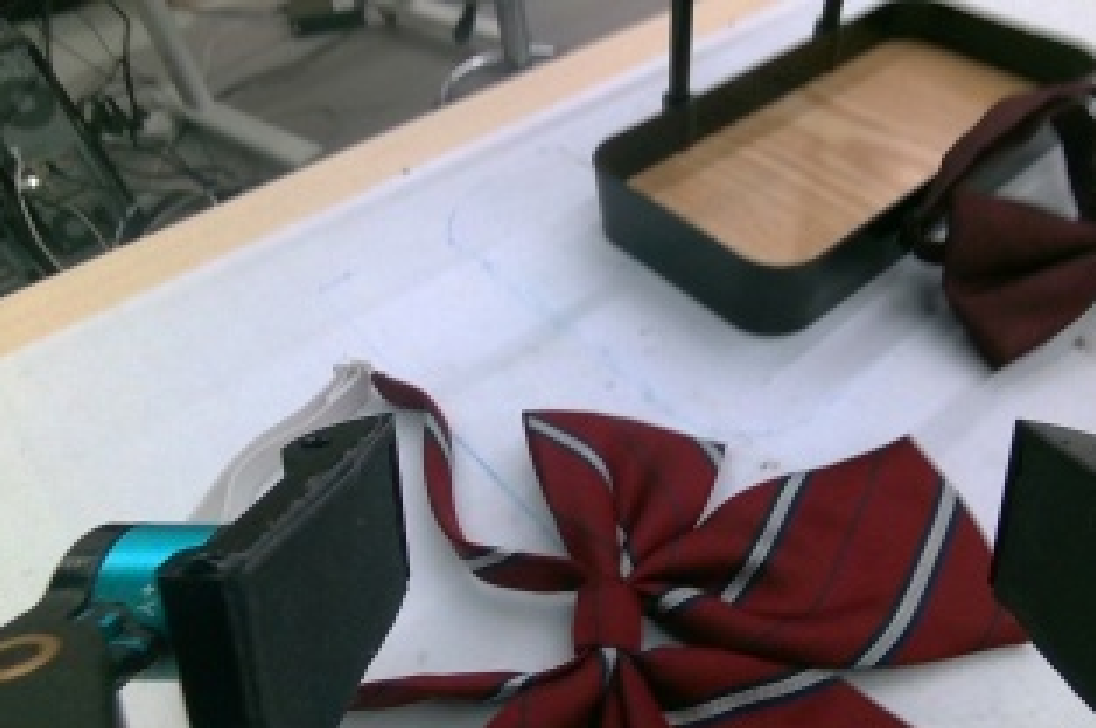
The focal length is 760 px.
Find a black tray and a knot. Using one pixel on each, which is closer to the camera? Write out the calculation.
Black tray: pixel (768, 288), depth ≈ 23.5 cm
Knot: pixel (611, 610), depth ≈ 17.5 cm
Comparison: 17.5 < 23.5
Answer: knot
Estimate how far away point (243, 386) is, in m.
0.249
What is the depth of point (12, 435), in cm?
24.0
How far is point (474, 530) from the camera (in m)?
0.210
